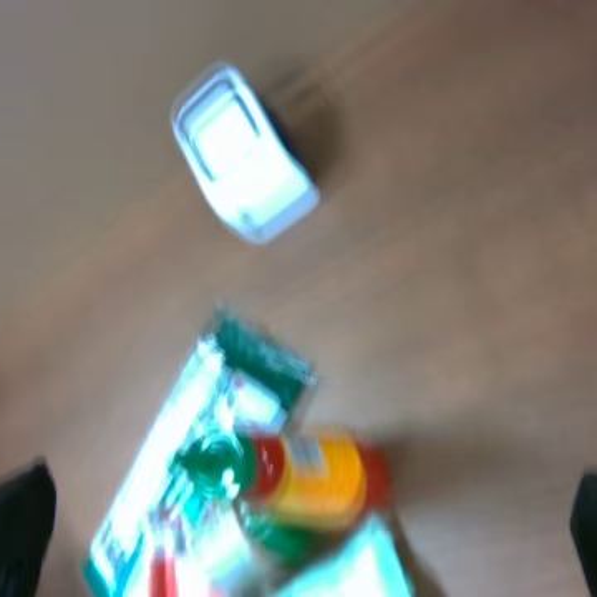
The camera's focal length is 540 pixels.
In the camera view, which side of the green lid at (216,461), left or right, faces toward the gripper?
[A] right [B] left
[A]
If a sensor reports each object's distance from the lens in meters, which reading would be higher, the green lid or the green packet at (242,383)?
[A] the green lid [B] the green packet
[B]
